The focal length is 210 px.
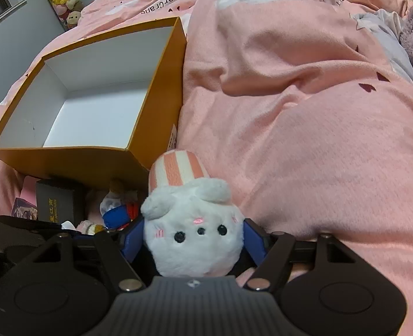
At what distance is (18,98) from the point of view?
26.9cm

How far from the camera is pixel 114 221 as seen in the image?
0.718 feet

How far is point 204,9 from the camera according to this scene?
0.261m

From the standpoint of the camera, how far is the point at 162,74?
0.692 ft

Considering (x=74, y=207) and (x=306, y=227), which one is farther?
(x=74, y=207)

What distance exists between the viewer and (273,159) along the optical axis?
0.493 feet

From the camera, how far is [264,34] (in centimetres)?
16.8

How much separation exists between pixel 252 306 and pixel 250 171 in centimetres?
12.4

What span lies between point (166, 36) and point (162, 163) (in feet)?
0.720

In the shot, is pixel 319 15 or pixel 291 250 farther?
pixel 319 15

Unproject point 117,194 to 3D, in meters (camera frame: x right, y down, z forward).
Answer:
(-0.098, 0.029, 0.228)

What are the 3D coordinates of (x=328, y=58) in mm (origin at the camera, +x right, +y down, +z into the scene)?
(103, -90, 145)

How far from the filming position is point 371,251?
7.0cm

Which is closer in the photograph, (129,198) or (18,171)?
(129,198)

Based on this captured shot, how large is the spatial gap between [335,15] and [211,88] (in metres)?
0.168

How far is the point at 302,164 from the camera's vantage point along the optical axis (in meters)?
0.119

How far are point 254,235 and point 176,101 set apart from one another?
19.1 centimetres
